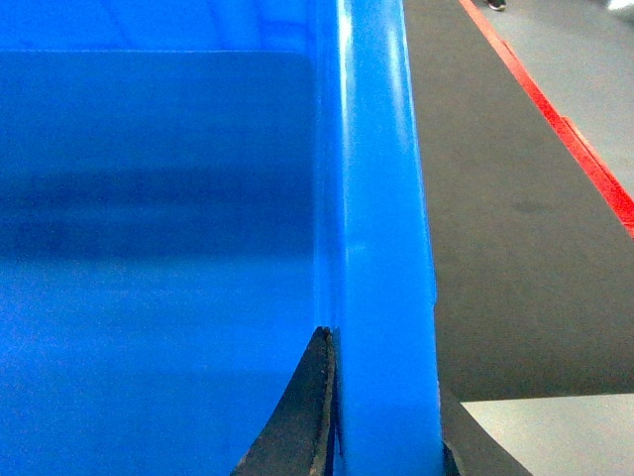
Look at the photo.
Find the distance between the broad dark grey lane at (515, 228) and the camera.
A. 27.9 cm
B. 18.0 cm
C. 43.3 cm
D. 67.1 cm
C
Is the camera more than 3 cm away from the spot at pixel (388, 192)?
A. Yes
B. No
A
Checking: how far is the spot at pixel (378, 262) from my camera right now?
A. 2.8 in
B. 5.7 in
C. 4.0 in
A
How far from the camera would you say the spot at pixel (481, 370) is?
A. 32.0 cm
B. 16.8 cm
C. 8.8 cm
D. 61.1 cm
A
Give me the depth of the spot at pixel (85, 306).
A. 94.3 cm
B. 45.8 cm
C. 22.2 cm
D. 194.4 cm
C
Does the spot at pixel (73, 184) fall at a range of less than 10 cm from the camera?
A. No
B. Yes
A
